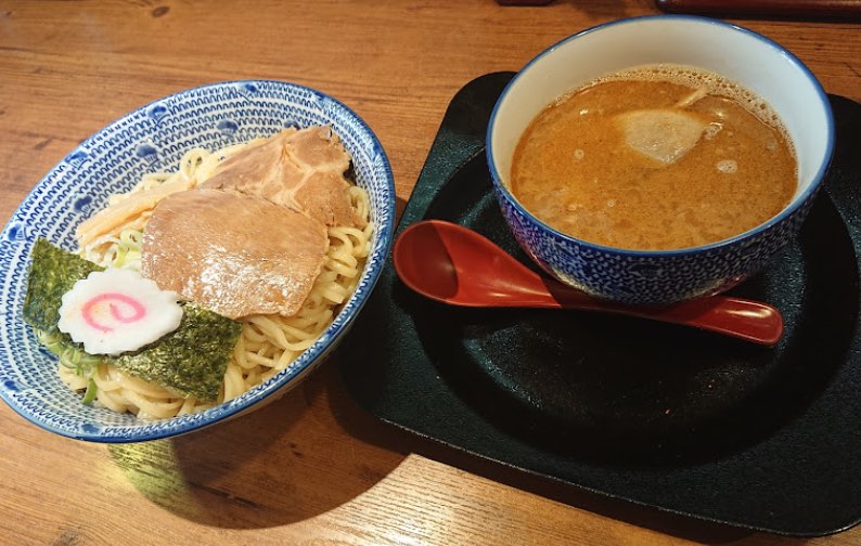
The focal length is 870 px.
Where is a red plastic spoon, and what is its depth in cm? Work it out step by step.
Position in the image: (517, 285)
Endpoints: (394, 252), (781, 330)
Size in pixels = √((781 - 394)² + (330 - 252)²) = 395 px
True size ≈ 16.8 cm
Depth = focal length × true size / size in pixels = 870 × 16.8 / 395 = 37.0 cm
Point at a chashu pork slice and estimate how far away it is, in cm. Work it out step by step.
Position in the image: (232, 251)
Endpoints: (143, 238), (321, 267)
Size in pixels = √((321 - 143)² + (267 - 238)²) = 180 px
True size ≈ 7.8 cm
Depth = focal length × true size / size in pixels = 870 × 7.8 / 180 = 37.7 cm
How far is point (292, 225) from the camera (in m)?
0.387
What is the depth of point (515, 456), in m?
0.323
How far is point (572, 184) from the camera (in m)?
0.344
